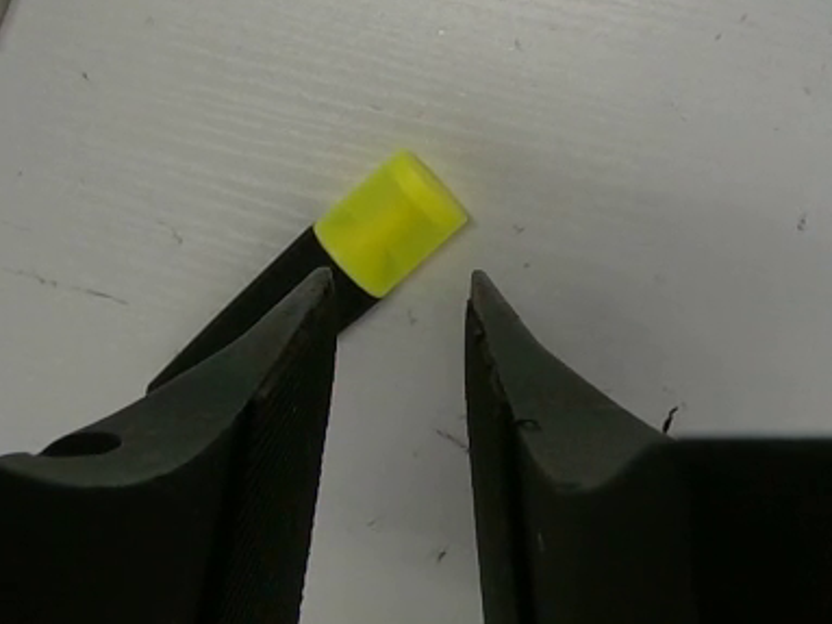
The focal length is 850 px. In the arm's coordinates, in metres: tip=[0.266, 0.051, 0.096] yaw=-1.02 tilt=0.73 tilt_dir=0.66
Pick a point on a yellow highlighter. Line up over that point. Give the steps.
Yellow highlighter: at (389, 220)
Going straight down, the gripper lands at: (439, 213)
Error right in the image ~ -0.013 m
Error up in the image ~ -0.002 m
Image right, in the arm's axes = (cos(yaw), sin(yaw)) = (cos(-1.02), sin(-1.02)) = (0.523, -0.852)
Image up, in the arm's axes = (-sin(yaw), cos(yaw)) = (0.852, 0.523)
Move = error right * image right + error up * image up = -0.013 * (0.523, -0.852) + (-0.002) * (0.852, 0.523) = (-0.009, 0.010) m
Goal = tip + move = (0.266, 0.051) + (-0.009, 0.010) = (0.257, 0.061) m
Length of the move = sqrt((-0.009)**2 + 0.010**2) = 0.013 m
Lined up before the move (within 0.02 m)? 0.013 < 0.02, so yes
